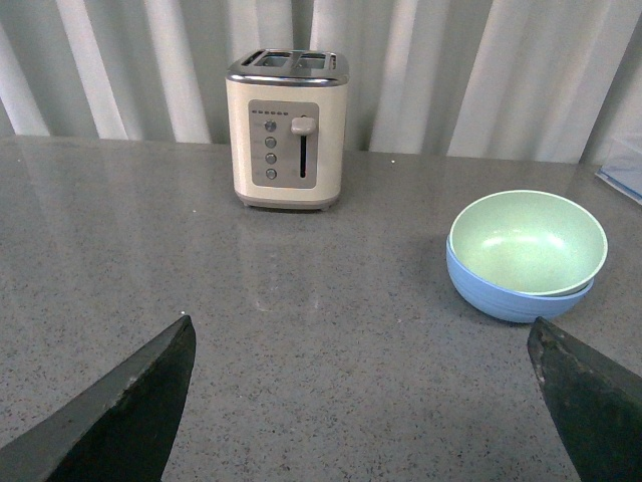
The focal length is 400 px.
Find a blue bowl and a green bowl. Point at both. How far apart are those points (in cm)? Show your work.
Blue bowl: at (498, 301), depth ≈ 34.7 cm
Green bowl: at (534, 243), depth ≈ 42.1 cm
Gap in the image plane ≈ 8.8 cm
Depth gap = 42.1 − 34.7 = 7.4 cm
Straight-line distance = √(gap in the image plane² + depth gap²) = √(8.8² + 7.4²) = 11.5 cm
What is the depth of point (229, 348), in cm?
34.2
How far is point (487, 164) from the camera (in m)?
0.750
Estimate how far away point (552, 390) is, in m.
0.092
